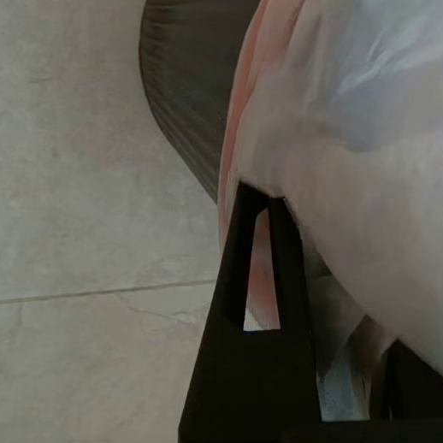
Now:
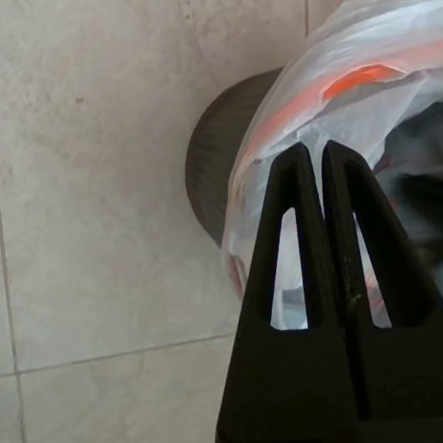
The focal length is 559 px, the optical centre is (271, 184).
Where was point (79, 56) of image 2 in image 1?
out of view
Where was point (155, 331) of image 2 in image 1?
[44, 272]
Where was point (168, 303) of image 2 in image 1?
[69, 230]
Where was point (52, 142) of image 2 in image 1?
out of view
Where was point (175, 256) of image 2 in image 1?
[88, 159]
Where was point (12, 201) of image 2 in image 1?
out of view
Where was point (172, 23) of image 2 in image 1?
out of view
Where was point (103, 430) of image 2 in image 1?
out of view
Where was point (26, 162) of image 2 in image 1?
out of view
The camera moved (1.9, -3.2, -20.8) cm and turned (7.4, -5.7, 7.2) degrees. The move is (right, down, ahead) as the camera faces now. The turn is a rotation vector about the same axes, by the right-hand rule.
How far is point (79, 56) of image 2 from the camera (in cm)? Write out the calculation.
Match in image 1: out of view, so can't triangulate
Estimated depth ~ 50.8 cm
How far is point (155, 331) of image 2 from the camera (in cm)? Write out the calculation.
Match in image 1: (44, 272)
Lens distortion: small
Without the rotation = (44, 272) rotated by (-7.4, 5.7, -7.2) degrees = (117, 368)
Disparity in x = 117 - 155 = -38 px
Pixels from centre = 117 - 271 = -154 px
Depth = (focal length * move right - pixels from centre * move ahead) / disparity = (559 * 1.9 - (-154) * (-20.8)) / (-38) = (1062.1 - 3203.2) / (-38) = -2141.1 / (-38) = 56.3 cm
